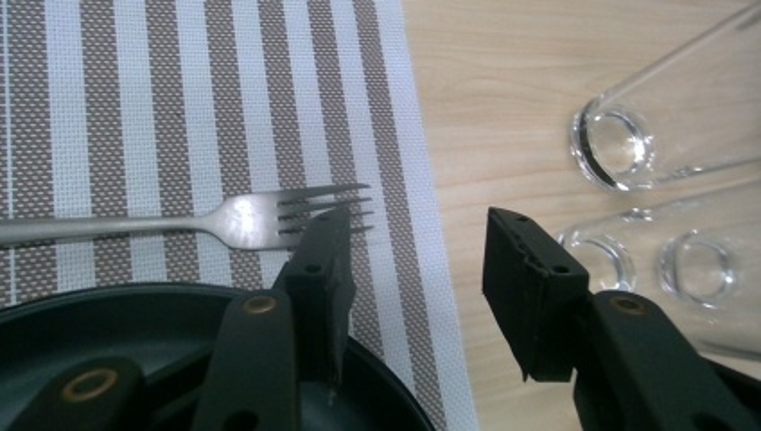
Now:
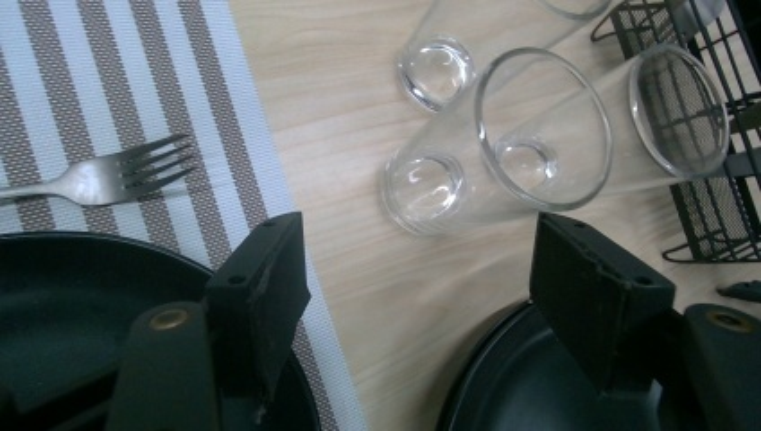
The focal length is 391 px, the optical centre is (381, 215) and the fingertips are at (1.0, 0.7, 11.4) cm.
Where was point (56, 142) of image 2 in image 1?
[215, 170]
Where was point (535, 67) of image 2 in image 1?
out of view
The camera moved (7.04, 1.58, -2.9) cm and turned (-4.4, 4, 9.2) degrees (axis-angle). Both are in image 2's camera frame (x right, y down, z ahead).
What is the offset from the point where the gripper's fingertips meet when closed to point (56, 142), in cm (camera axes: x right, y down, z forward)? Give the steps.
In image 1: (215, 170)
Lens distortion: small
Without the rotation = (215, 170) rotated by (4.4, -4, -9.2) degrees = (172, 168)
Shift in x = 172 − 56 = 116 px
Pixels from centre = 172 − 381 = -209 px
Depth = (focal length × move right − pixels from centre × move ahead) ÷ shift = (391 × 7.04 − (-209) × (-2.9)) ÷ 116 = (2752.64 − 606.1) ÷ 116 = 2146.54 ÷ 116 = 18.5 cm
Right of the camera ≈ -15.6 cm
Down from the camera ≈ -3.5 cm
Offset = (right, down, depth) − fingertips = (-15.6, -3.5, 18.5) − (1.0, 0.7, 11.4) = (-16.6, -4.2, 7.1) cm
Is that point where the fingertips would close? no
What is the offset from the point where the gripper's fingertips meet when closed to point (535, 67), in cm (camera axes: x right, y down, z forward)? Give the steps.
In image 1: out of view, so can't triangulate
Depth ≈ 15.4 cm
Right of the camera = (x − centre x) × depth ÷ focal length = (535 − 381) × 15.4 ÷ 391 = 6.1 cm
Down from the camera = (y − centre y) × depth ÷ focal length = (67 − 215) × 15.4 ÷ 391 = -5.8 cm
Offset = (right, down, depth) − fingertips = (6.1, -5.8, 15.4) − (1.0, 0.7, 11.4) = (5.1, -6.5, 4.0) cm
Is that point where the fingertips would close? no
